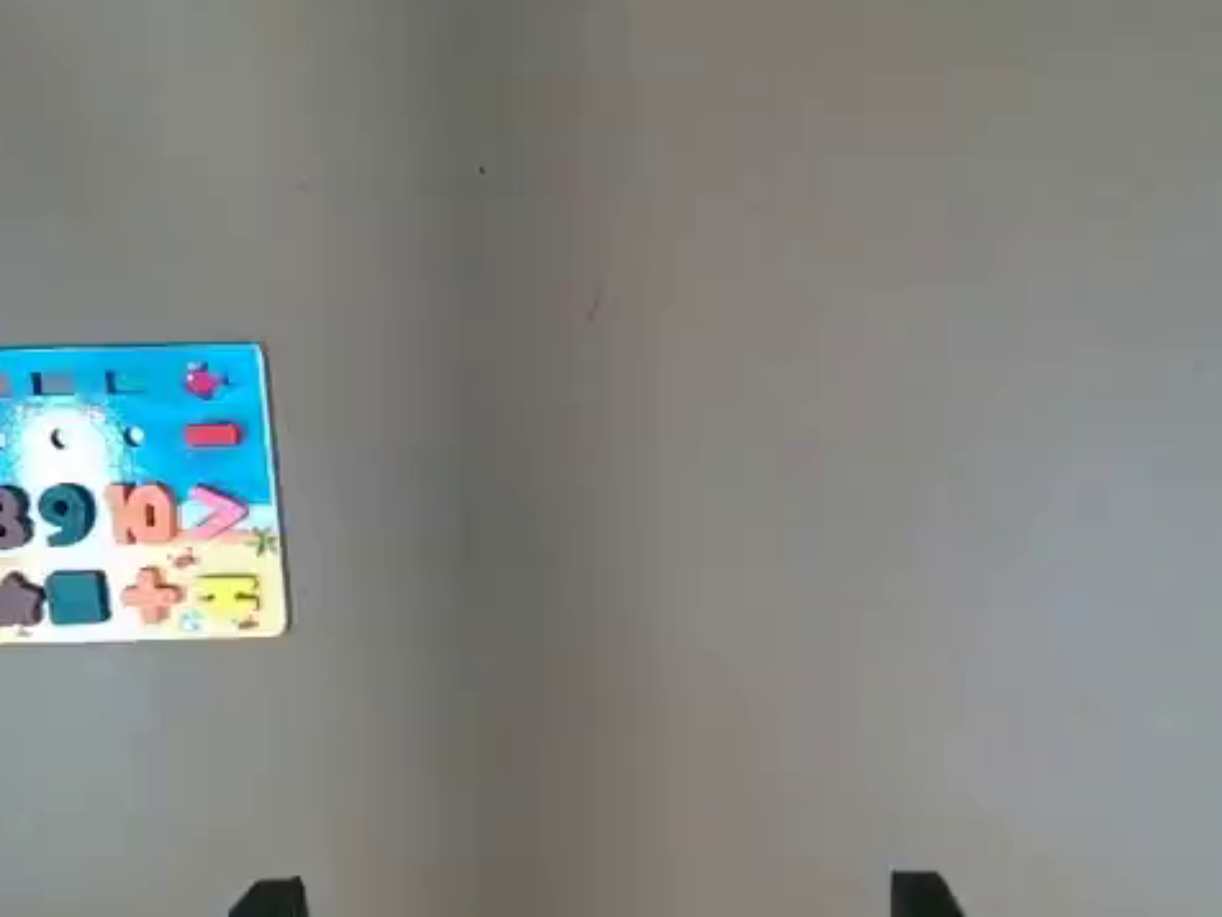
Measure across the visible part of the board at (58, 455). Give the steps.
Actual size ≈ 17.9 cm
Edge pixels: (56, 347), (63, 640)
Apparent size = sqrt((63 - 56)^2 + (640 - 347)^2) = 293 px
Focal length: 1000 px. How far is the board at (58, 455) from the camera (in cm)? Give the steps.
Distance from the camera = focal length * actual size / apparent size = 1000 * 17.9 / 293 = 61.1 cm
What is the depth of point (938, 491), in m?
0.601
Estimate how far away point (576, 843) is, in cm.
64.0
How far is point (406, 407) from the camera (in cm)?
59.3
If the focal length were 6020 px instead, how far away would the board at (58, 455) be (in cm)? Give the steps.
Distance from the camera = focal length * actual size / apparent size = 6020 * 17.9 / 293 = 367.8 cm
